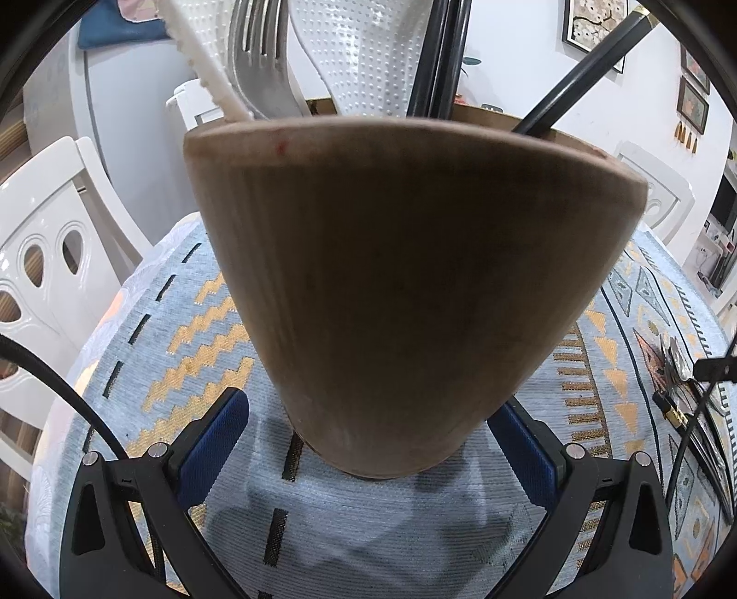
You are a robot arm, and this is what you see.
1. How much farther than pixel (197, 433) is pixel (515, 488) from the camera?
26 mm
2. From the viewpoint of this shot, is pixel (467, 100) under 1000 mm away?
yes
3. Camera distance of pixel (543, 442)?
75 mm
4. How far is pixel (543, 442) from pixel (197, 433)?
114 mm
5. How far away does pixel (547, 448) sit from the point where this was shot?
72 mm
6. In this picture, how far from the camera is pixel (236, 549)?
84 mm
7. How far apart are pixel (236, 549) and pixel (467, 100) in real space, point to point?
901 mm
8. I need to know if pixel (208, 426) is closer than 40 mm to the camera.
no
